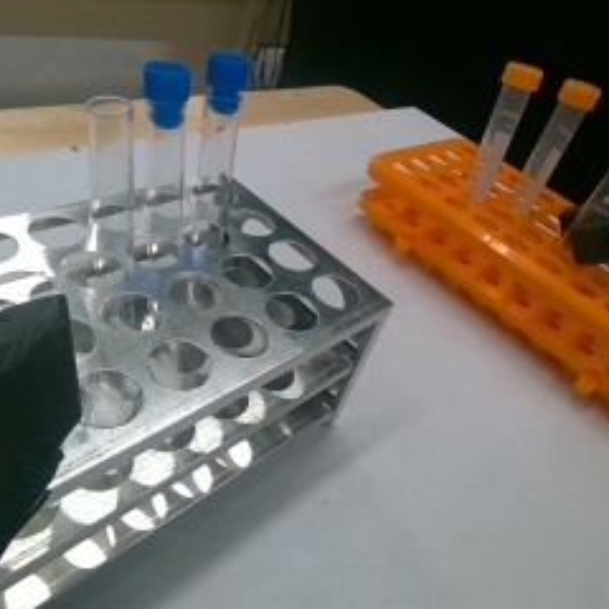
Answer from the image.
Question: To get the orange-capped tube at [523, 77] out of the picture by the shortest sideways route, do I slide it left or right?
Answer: Right.

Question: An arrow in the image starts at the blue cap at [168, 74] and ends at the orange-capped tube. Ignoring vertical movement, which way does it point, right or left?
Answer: Right.

